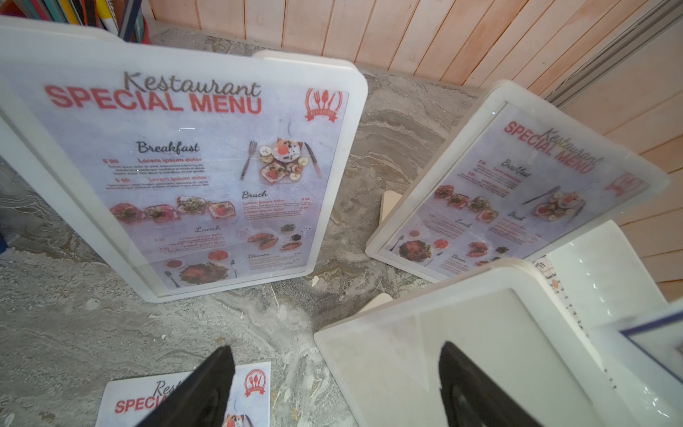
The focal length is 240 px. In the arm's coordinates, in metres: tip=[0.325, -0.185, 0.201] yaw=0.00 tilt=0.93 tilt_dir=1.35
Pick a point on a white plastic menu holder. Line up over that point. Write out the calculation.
White plastic menu holder: at (183, 152)
Spot straight below the gripper: (286, 341)
Gap right in the image ≈ -0.078 m
Gap up in the image ≈ 0.088 m
Image right, in the arm's axes = (cos(yaw), sin(yaw)) = (cos(0.00), sin(0.00)) = (1.000, 0.000)
Image up, in the arm's axes = (-sin(yaw), cos(yaw)) = (0.000, 1.000)
Move = gap right · image right + gap up · image up = -0.078 · (1.000, 0.000) + 0.088 · (0.000, 1.000) = (-0.078, 0.088) m
Goal = tip + move = (0.325, -0.185) + (-0.078, 0.088) = (0.247, -0.097) m
Length of the move = √((-0.078)² + 0.088²) = 0.118 m
Lined up to begin with (within 0.02 m)? 0.118 ≥ 0.02, so no
